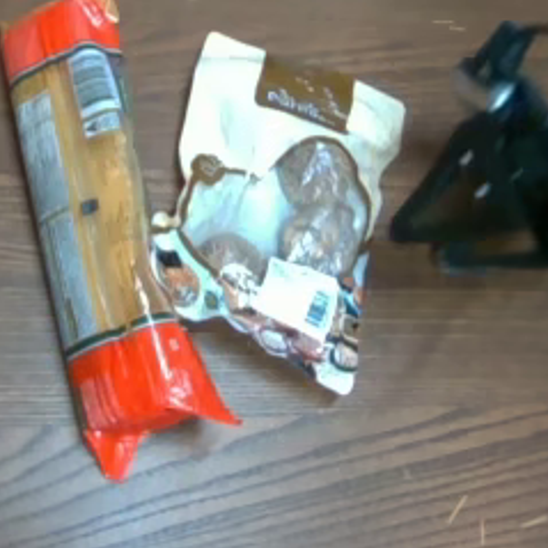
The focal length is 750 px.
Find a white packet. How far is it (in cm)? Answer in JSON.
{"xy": [292, 129], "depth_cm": 50.3}
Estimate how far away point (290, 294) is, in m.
0.451
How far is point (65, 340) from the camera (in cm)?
42.2
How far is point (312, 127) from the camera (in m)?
0.507
